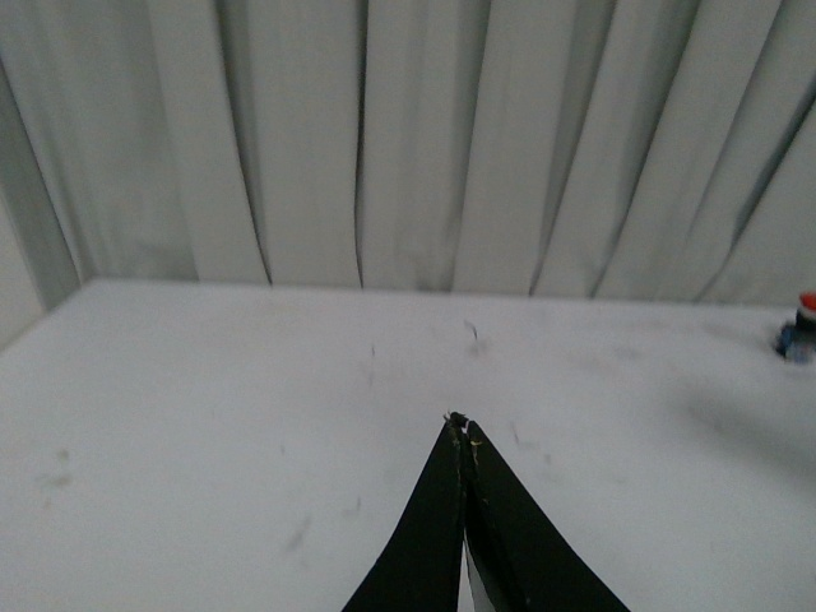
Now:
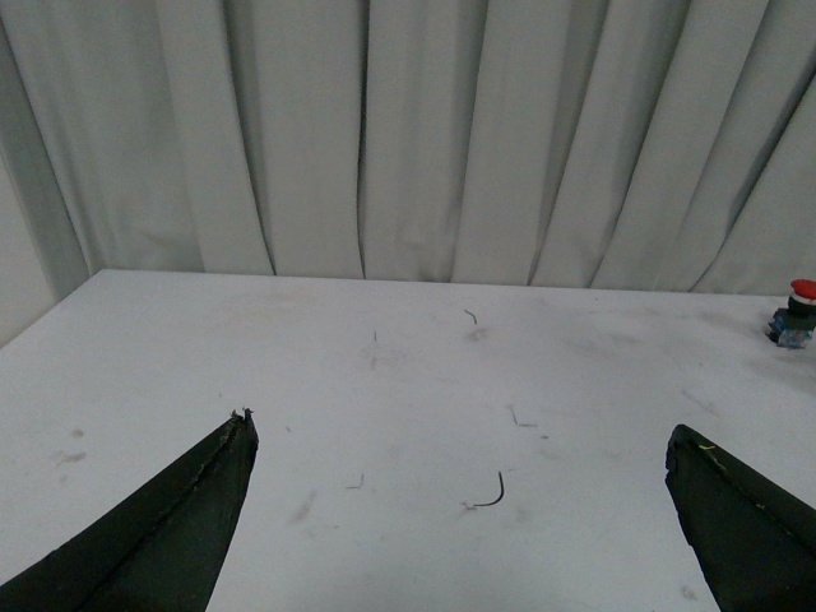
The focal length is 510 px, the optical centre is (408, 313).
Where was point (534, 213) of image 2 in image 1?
[536, 223]
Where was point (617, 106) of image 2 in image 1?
[622, 115]
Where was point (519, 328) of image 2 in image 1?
[520, 341]
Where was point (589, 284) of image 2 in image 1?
[592, 295]
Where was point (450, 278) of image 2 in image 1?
[450, 289]
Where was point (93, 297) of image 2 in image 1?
[84, 308]
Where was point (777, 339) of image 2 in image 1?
[784, 354]
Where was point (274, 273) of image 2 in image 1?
[270, 283]
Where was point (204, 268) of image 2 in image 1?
[198, 277]
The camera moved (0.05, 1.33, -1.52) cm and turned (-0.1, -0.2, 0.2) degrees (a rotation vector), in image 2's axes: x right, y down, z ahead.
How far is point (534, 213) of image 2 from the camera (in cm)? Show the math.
In image 1: (536, 223)
Lens distortion: small
With the camera's turn undone = (536, 223) rotated by (0.1, 0.2, -0.2) degrees = (538, 222)
Parallax in y = 222 − 213 = 9 px, too small to triangulate
Depth ≈ 62.3 cm
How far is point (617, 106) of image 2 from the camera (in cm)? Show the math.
In image 1: (622, 115)
Lens distortion: small
With the camera's turn undone = (622, 115) rotated by (0.1, 0.2, -0.2) degrees = (624, 113)
Parallax in x = 624 − 617 = 7 px, too small to triangulate
Depth ≈ 54.8 cm
